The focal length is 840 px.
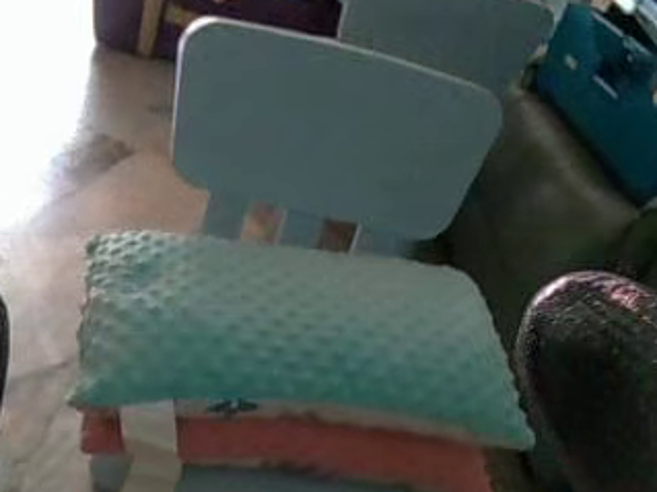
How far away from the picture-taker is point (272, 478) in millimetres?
832

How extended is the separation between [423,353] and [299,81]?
0.322 metres

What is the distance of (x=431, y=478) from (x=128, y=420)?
0.324m

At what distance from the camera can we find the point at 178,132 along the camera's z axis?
35.73 inches

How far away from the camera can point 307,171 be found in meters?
0.957

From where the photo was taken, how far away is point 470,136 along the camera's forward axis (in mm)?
983

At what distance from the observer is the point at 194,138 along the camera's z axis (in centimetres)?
91.3

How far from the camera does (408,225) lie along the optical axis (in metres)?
1.012

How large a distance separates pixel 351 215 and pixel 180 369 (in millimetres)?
337

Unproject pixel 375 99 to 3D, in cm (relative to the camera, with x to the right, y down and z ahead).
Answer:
(5.0, -16.3, 94.3)

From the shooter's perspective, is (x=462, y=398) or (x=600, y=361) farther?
(x=462, y=398)

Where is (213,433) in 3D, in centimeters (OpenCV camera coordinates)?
(-10.7, 17.4, 76.7)

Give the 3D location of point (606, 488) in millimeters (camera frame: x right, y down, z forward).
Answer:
(28, 25, 90)

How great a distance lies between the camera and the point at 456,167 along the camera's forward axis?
994 mm

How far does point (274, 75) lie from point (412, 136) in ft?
0.576

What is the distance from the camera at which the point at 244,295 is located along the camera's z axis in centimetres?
79.9

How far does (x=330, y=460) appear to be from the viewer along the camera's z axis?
825 millimetres

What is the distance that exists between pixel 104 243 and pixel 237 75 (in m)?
0.232
